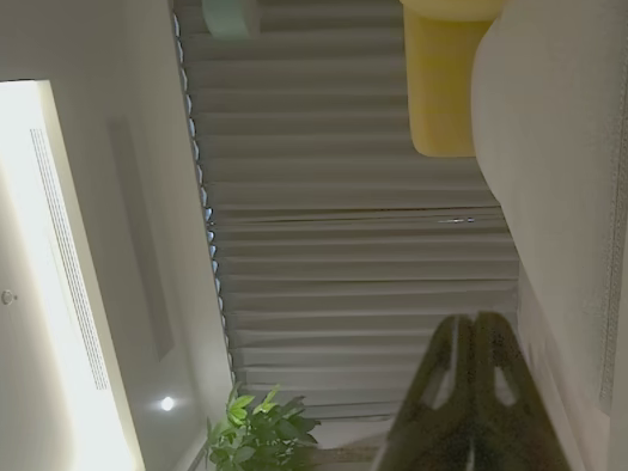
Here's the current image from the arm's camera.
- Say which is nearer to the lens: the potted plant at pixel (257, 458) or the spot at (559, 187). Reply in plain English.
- Pretty sure it's the spot at (559, 187).
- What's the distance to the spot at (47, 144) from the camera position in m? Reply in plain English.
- I'd say 3.10 m.
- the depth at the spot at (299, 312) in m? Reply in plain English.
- It's about 4.04 m away.
